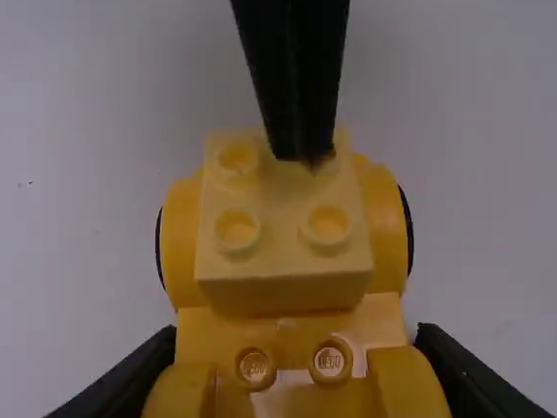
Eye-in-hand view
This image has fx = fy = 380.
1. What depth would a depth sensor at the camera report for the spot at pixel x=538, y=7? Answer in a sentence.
The estimated depth of the spot at pixel x=538, y=7 from the camera is 0.160 m.
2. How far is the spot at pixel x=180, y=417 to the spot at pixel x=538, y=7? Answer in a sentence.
The spot at pixel x=180, y=417 and the spot at pixel x=538, y=7 are 0.205 m apart.
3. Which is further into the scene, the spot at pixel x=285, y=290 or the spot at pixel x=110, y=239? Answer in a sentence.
When the spot at pixel x=285, y=290 and the spot at pixel x=110, y=239 are compared by camera distance, the farther is the spot at pixel x=110, y=239.
